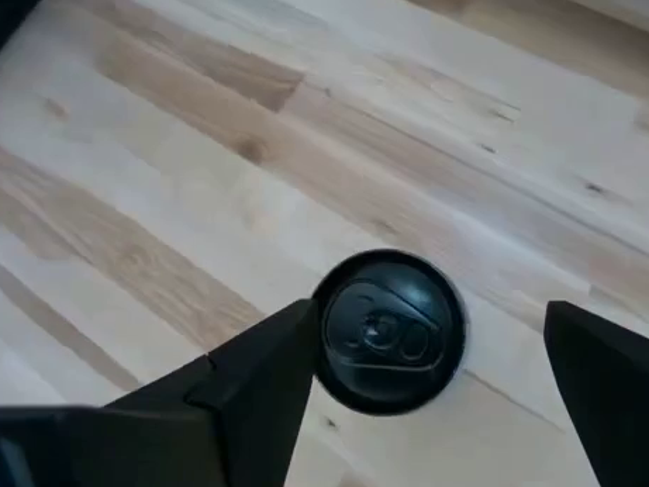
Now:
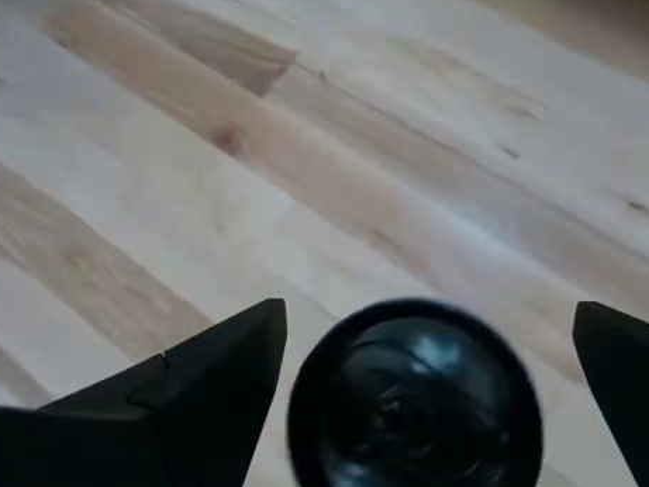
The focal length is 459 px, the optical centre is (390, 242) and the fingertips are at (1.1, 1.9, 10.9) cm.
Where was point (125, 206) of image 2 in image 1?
[170, 209]
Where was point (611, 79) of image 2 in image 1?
[573, 82]
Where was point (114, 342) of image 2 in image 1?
[167, 320]
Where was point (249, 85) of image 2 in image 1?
[266, 103]
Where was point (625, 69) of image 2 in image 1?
[584, 73]
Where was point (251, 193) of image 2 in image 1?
[273, 193]
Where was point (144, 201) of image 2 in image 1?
[185, 205]
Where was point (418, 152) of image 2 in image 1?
[411, 153]
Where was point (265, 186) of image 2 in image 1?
[284, 187]
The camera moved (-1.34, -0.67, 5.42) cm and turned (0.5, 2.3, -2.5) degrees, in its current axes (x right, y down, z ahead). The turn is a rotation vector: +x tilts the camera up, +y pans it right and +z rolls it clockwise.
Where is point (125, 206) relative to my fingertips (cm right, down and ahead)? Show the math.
Match in image 1: (170, 209)
Lens distortion: small
With the camera's turn undone = (170, 209) rotated by (-0.5, -2.3, 2.5) degrees = (149, 202)
Shift in x = 149 - 125 = 24 px
Pixels from centre = 149 - 390 = -241 px
Depth = (focal length × move right - pixels from centre × move ahead) / shift = (459 × (-1.34) - (-241) × 5.42) / 24 = (-615.06 - (-1306.22)) / 24 = 691.16 / 24 = 28.8 cm
Right of the camera ≈ -16.8 cm
Down from the camera ≈ -2.3 cm
From the fingertips = (right, down, depth) - fingertips = (-16.8, -2.3, 28.8) - (1.1, 1.9, 10.9) = (-17.9, -4.2, 17.9) cm
Between the fingers? no
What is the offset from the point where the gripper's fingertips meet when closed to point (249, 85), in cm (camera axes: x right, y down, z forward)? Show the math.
Match in image 1: (266, 103)
Lens distortion: small
With the camera's turn undone = (266, 103) rotated by (-0.5, -2.3, 2.5) degrees = (253, 100)
Shift in y = 100 - 85 = 15 px
Pixels from centre = 100 - 242 = -142 px
Depth = (focal length × move down - pixels from centre × move ahead) / shift = (459 × (-0.67) - (-142) × 5.42) / 15 = (-307.53 - (-769.64)) / 15 = 462.11 / 15 = 30.8 cm
Right of the camera = (x - centre x) × depth / focal length = (249 - 390) × 30.8 / 459 = -9.5 cm
Down from the camera = (y - centre y) × depth / focal length = (85 - 242) × 30.8 / 459 = -10.5 cm
From the fingertips = (right, down, depth) - fingertips = (-9.5, -10.5, 30.8) - (1.1, 1.9, 10.9) = (-10.6, -12.4, 19.9) cm
Between the fingers? no
